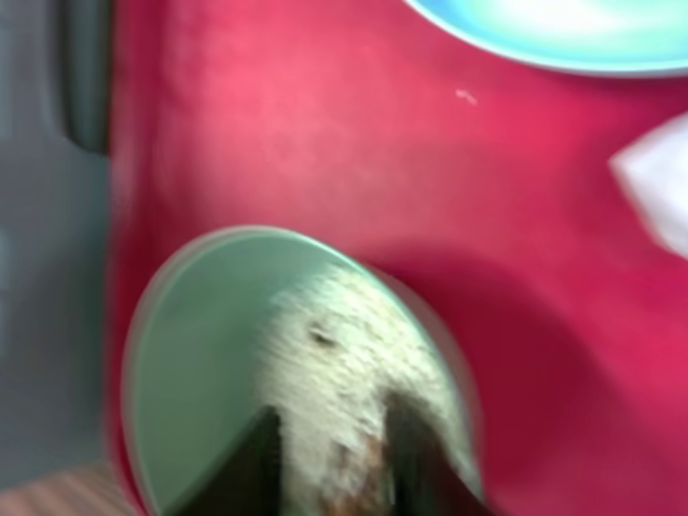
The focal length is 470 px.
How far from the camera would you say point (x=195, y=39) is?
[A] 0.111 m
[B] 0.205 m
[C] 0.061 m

[B] 0.205 m

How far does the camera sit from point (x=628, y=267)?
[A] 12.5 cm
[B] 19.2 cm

[A] 12.5 cm

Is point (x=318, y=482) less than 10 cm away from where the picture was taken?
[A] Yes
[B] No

[B] No

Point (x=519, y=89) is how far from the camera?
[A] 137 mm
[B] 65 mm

[A] 137 mm

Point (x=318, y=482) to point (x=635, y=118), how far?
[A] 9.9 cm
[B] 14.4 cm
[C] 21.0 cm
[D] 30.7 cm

[B] 14.4 cm

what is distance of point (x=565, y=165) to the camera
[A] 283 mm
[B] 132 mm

[B] 132 mm

